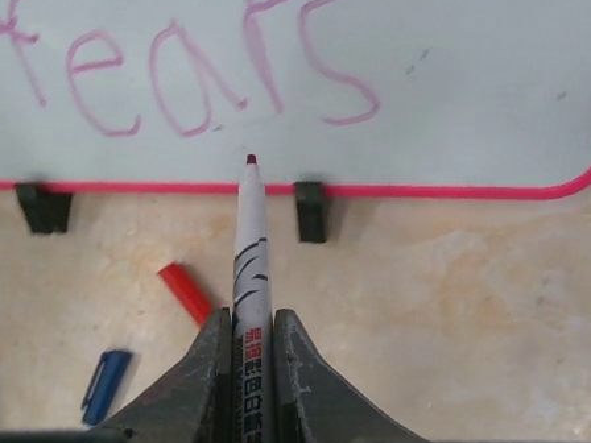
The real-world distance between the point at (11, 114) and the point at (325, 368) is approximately 247 millimetres.
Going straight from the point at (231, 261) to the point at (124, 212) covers 70 millimetres.
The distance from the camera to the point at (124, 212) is 314 millimetres.
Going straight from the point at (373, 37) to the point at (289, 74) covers 37 millimetres.
